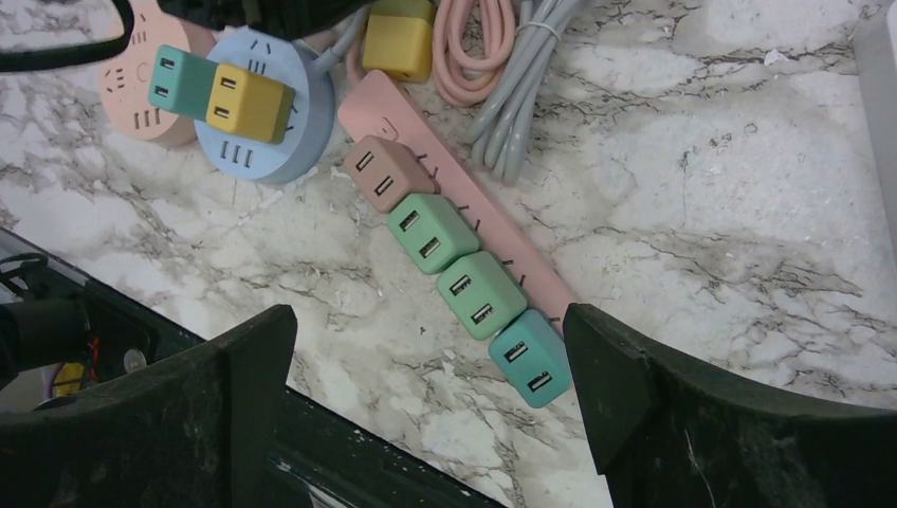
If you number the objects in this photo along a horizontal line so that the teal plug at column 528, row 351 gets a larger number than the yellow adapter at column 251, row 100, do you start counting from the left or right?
left
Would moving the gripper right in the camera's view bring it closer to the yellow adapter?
no
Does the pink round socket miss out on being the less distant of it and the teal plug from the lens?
yes
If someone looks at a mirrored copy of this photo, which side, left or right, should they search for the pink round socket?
right
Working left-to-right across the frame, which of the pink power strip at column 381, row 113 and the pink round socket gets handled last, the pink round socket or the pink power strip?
the pink power strip
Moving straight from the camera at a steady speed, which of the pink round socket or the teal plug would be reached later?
the pink round socket
